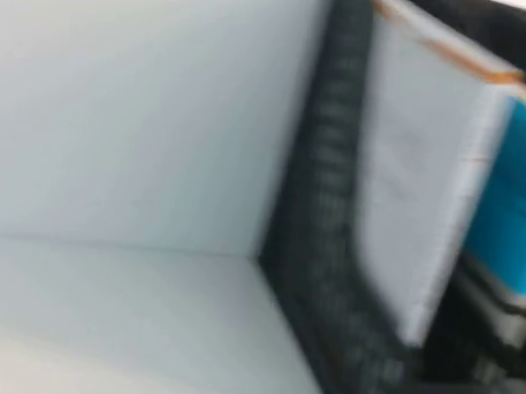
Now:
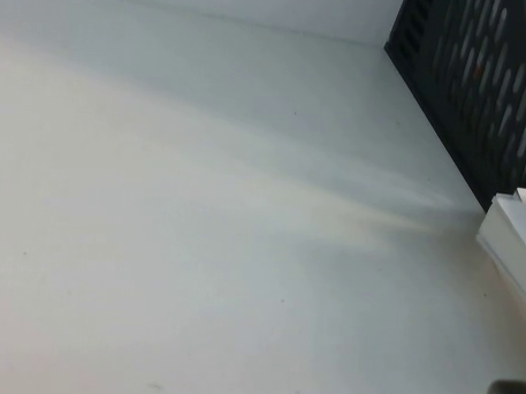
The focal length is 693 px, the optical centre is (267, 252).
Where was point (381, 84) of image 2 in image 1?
[251, 300]
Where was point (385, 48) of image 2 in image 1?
[256, 259]
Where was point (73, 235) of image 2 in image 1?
out of view
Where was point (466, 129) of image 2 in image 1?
[323, 356]
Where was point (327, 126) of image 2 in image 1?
[197, 357]
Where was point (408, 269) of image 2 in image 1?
out of view
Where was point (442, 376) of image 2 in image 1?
out of view
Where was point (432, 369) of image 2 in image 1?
out of view
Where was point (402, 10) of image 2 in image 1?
[268, 227]
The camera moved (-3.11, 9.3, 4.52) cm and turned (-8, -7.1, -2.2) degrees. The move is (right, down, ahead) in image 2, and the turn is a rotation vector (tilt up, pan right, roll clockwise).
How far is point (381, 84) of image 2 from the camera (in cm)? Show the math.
In image 1: (251, 300)
Lens distortion: small
Corrected for the turn = (251, 300) rotated by (8, 7.1, 2.2) degrees = (337, 204)
Shift in y = 204 - 84 = 120 px
Pixels from centre = 204 - 252 = -48 px
Depth = (focal length * move down - pixels from centre * move ahead) / shift = (693 * 9.3 - (-48) * 4.52) / 120 = (6444.9 - (-216.96)) / 120 = 6661.86 / 120 = 55.5 cm
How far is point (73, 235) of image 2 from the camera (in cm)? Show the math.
In image 1: out of view, so can't triangulate
Estimated depth: about 33.6 cm
